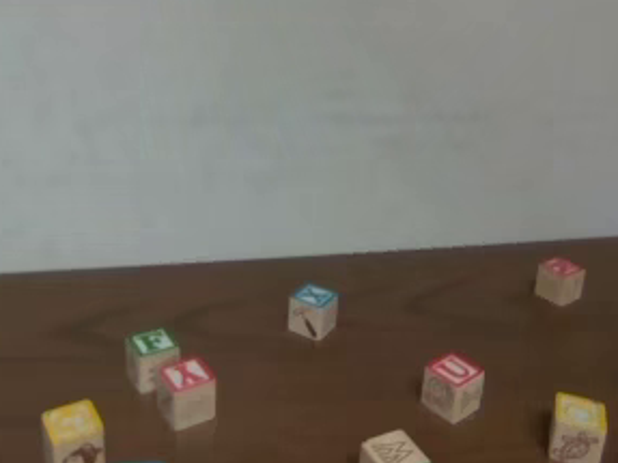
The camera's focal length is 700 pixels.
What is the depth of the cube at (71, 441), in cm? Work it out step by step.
Real size ~ 3.2 cm
Endpoints: (45, 448), (102, 434)
Size in pixels = sqrt((102 - 45)**2 + (448 - 434)**2) = 59 px
Distance from the camera = focal length * real size / size in pixels = 700 * 3.2 / 59 = 38.0 cm
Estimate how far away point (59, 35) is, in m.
0.591
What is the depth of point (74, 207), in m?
0.637
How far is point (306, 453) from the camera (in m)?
0.440
